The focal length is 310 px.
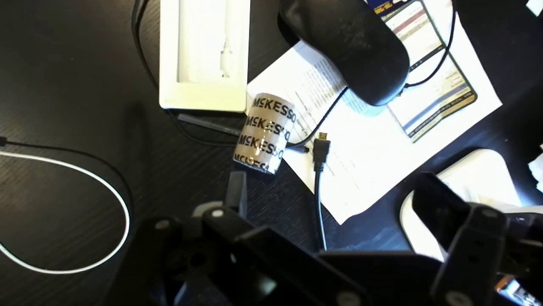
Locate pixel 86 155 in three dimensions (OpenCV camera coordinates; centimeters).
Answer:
(-20.6, 0.2, 34.3)

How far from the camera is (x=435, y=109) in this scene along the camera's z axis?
1.296ft

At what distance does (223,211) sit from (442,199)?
0.093 m

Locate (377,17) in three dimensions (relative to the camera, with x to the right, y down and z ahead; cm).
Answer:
(11.3, -14.8, 33.7)

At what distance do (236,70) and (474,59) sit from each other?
0.301 meters

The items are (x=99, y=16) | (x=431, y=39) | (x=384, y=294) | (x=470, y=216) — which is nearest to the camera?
(x=384, y=294)

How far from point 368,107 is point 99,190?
331 mm

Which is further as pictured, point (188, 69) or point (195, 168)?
point (195, 168)

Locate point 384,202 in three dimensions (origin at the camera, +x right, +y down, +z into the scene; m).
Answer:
(0.144, 0.063, 0.403)

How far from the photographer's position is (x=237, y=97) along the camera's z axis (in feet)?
1.125

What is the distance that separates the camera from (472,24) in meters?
0.392

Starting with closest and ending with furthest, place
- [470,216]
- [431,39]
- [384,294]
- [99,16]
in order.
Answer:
[384,294] < [470,216] < [99,16] < [431,39]

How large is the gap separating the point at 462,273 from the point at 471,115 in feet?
1.297

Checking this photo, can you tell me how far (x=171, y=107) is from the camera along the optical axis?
0.332 m

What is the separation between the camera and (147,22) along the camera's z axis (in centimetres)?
33.6

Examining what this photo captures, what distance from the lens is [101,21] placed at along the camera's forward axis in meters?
0.328

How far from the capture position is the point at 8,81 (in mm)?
319

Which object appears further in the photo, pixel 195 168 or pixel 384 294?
pixel 195 168

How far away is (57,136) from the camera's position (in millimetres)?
335

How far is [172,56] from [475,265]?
32.2cm

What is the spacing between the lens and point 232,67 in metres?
0.343

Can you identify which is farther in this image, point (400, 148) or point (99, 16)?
point (400, 148)

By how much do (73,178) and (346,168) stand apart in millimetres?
316
